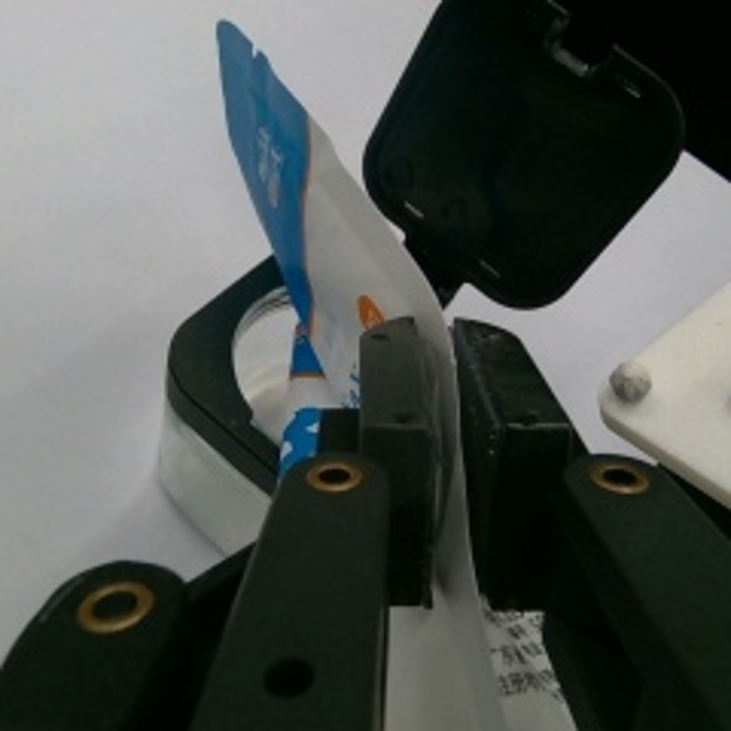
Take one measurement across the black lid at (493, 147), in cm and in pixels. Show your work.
Real size ≈ 7.2 cm
Endpoints: (399, 83), (615, 231)
Size in the image = sqrt((615 - 399)^2 + (231 - 83)^2) = 262 px
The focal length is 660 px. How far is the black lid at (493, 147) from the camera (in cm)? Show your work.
Distance from the camera = focal length * real size / size in the image = 660 * 7.2 / 262 = 18.1 cm
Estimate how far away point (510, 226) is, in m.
0.187
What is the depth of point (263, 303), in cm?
18.5
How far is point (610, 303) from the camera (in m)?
0.356
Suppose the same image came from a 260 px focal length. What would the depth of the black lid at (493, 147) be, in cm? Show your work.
Distance from the camera = focal length * real size / size in the image = 260 * 7.2 / 262 = 7.1 cm
